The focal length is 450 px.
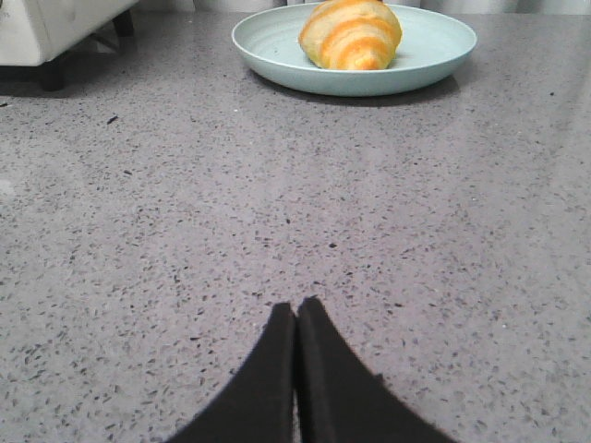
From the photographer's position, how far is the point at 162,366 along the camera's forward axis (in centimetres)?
15.6

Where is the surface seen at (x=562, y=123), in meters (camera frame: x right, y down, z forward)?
(0.177, -0.060, 0.306)

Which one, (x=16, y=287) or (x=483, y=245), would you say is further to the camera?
(x=483, y=245)

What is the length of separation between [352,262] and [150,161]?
14.2cm

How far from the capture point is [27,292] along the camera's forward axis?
18.4 cm

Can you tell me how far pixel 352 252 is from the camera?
202mm

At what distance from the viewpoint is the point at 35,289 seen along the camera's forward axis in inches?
7.29

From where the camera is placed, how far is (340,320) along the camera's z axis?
0.563 ft

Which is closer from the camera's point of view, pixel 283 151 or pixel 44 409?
pixel 44 409

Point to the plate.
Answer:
[433,55]

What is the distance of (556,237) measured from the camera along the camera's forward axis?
21.0 cm

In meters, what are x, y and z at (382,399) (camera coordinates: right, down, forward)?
(0.013, 0.029, 0.071)

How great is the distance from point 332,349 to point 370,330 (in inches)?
3.32

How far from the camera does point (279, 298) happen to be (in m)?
0.181

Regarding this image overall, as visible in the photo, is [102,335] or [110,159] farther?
[110,159]

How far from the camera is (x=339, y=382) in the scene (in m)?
0.076

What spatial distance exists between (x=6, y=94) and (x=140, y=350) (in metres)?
0.285

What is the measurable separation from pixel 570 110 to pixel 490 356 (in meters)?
0.239
